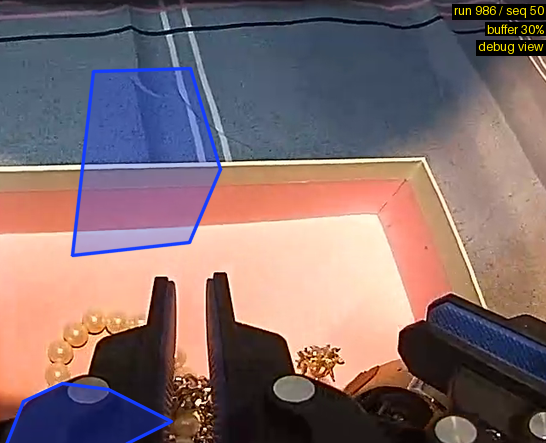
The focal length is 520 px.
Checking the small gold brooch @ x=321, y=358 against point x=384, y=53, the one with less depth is the small gold brooch @ x=321, y=358.
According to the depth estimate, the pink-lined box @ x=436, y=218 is 23.0 cm from the camera.
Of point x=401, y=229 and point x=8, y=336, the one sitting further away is point x=401, y=229.
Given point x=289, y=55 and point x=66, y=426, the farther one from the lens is point x=289, y=55.
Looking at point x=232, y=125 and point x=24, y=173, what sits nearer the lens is point x=24, y=173.
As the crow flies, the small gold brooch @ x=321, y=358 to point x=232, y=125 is 12.9 cm.
